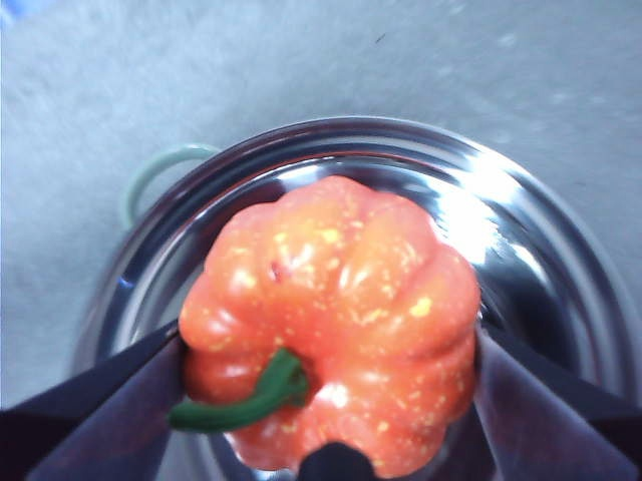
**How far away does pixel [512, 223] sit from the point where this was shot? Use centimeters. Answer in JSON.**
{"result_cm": 21.1}

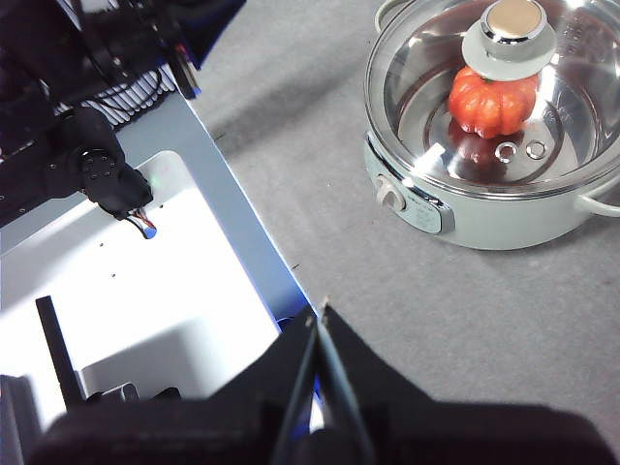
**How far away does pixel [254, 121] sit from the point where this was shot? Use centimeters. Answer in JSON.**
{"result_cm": 59.1}

